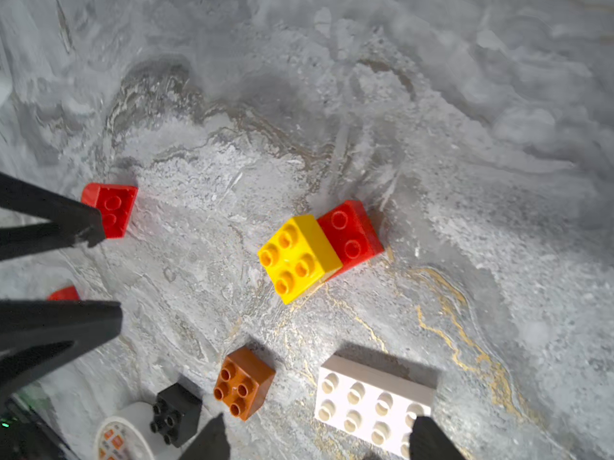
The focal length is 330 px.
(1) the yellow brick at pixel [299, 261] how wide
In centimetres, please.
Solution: Around 3.6 cm.
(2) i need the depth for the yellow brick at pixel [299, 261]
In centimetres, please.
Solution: Around 15.7 cm.
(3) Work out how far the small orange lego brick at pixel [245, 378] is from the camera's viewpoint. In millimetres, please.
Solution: Around 217 mm.
